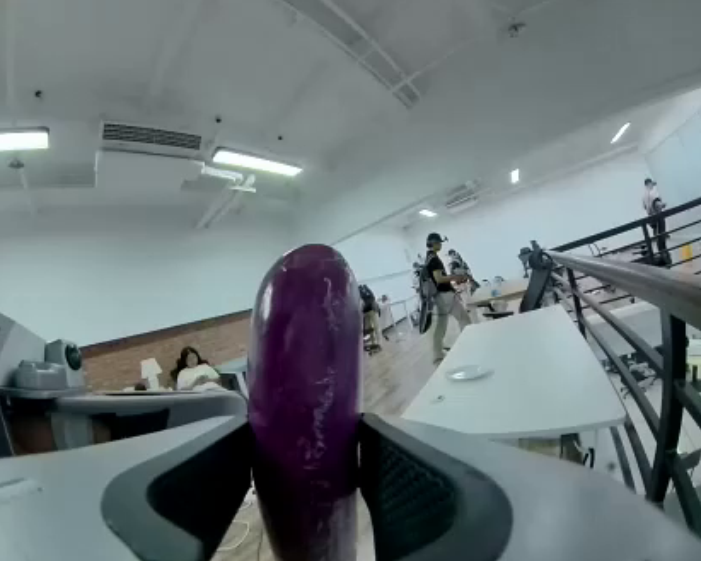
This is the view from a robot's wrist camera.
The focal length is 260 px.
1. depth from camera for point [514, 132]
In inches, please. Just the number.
105.4
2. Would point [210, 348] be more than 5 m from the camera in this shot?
no
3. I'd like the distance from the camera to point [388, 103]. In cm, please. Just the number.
314.9
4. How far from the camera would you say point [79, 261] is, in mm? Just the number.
1988
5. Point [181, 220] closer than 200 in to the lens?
yes
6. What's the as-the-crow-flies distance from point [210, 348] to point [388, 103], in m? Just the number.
4.151
